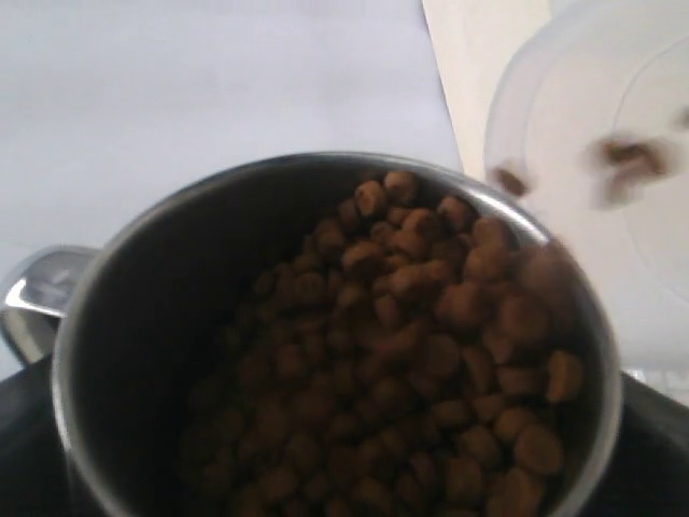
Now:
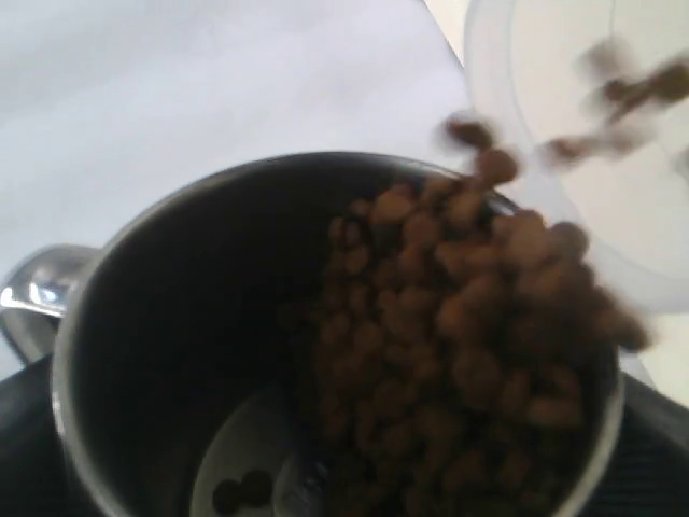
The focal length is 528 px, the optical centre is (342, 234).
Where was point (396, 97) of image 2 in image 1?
[381, 111]
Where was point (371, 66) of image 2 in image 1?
[366, 74]
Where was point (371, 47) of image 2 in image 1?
[371, 57]
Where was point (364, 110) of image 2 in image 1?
[348, 113]
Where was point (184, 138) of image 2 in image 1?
[165, 83]
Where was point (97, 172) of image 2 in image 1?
[64, 88]
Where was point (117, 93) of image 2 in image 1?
[109, 16]
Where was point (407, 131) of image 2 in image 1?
[382, 146]
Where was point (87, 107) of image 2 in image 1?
[73, 19]
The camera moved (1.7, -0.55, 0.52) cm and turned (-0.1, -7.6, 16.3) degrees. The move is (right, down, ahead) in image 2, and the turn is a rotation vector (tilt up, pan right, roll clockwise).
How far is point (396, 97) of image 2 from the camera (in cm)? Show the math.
In image 1: (381, 111)
Lens distortion: small
Corrected for the turn = (381, 111) rotated by (0.1, 7.6, -16.3) degrees = (414, 92)
Shift in x = 414 - 396 = 18 px
Pixels from centre = 414 - 342 = 72 px
Depth = (focal length * move right - pixels from centre * move ahead) / shift = (528 * 1.7 - 72 * 0.52) / 18 = (897.6 - 37.44) / 18 = 860.16 / 18 = 47.8 cm
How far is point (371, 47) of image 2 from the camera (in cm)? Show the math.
In image 1: (371, 57)
Lens distortion: small
Corrected for the turn = (371, 57) rotated by (0.1, 7.6, -16.3) degrees = (389, 43)
Shift in x = 389 - 371 = 18 px
Pixels from centre = 389 - 342 = 47 px
Depth = (focal length * move right - pixels from centre * move ahead) / shift = (528 * 1.7 - 47 * 0.52) / 18 = (897.6 - 24.44) / 18 = 873.16 / 18 = 48.5 cm
